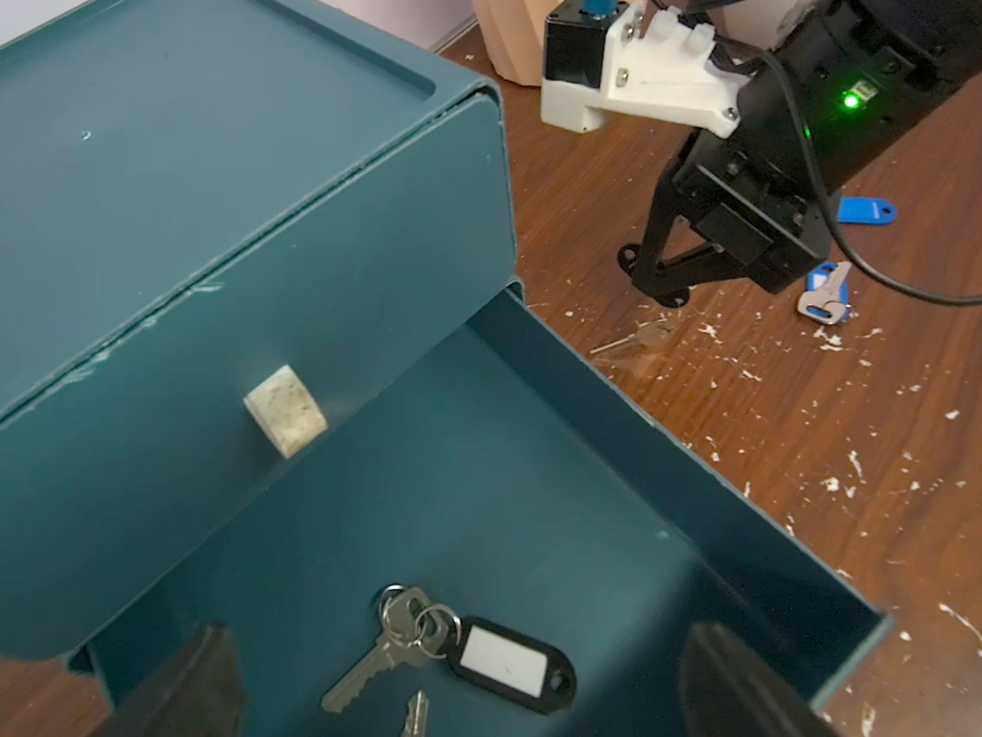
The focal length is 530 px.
In gripper coordinates, the offset from the fingertips to the silver key at pixel column 416, row 723 is 14 millimeters to the left, 118 millimeters down and 51 millimeters forward.
